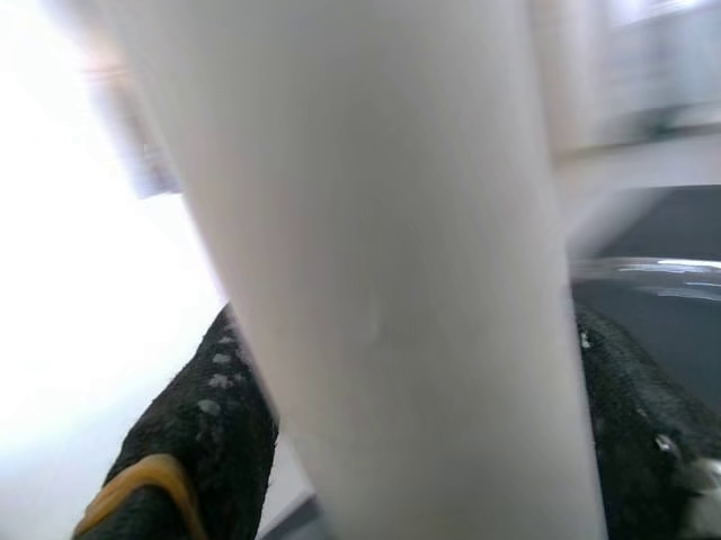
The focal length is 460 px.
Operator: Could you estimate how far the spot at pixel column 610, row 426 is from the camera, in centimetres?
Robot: 6.1 centimetres.
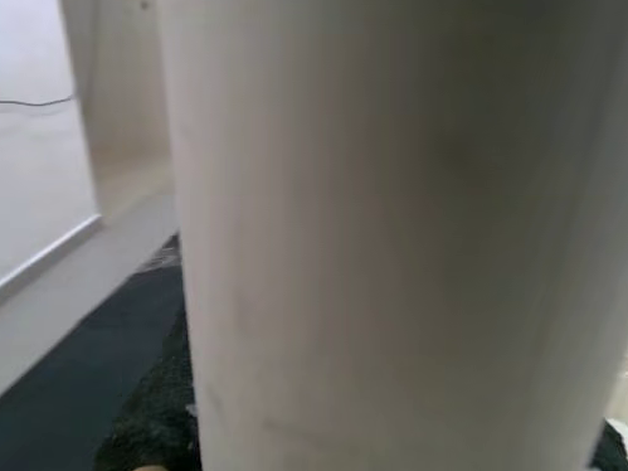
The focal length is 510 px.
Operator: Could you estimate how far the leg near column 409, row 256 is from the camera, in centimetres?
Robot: 4.9 centimetres.
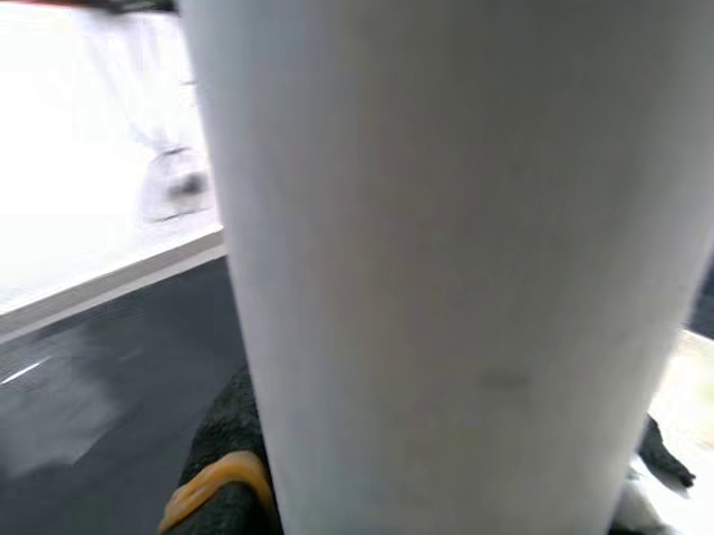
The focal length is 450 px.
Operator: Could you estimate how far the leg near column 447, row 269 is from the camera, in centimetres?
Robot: 4.0 centimetres.
